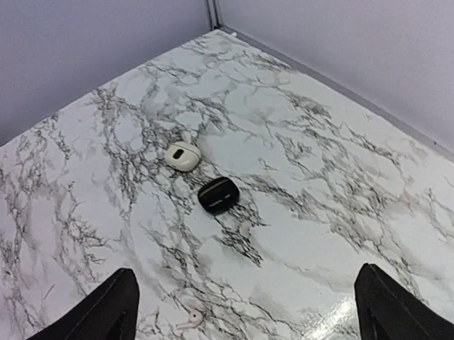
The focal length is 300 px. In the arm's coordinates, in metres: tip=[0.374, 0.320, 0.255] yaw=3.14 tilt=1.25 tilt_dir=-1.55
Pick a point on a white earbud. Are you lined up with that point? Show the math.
White earbud: pixel (195, 315)
Going straight down, the gripper lands: below the picture
Gap right in the picture ≈ -0.082 m
Gap up in the picture ≈ 0.039 m
Picture right, in the arm's axes = (cos(yaw), sin(yaw)) = (cos(3.14), sin(3.14)) = (-1.000, 0.002)
Picture up, in the arm's axes = (-sin(yaw), cos(yaw)) = (-0.002, -1.000)
Move = gap right * picture right + gap up * picture up = -0.082 * (-1.000, 0.002) + 0.039 * (-0.002, -1.000) = (0.082, -0.039) m
Target = tip + move = (0.374, 0.320) + (0.082, -0.039) = (0.456, 0.281) m
Distance to move = sqrt(0.082^2 + (-0.039)^2) = 0.091 m
Lined up (within 0.02 m)? 0.091 >= 0.02, so no
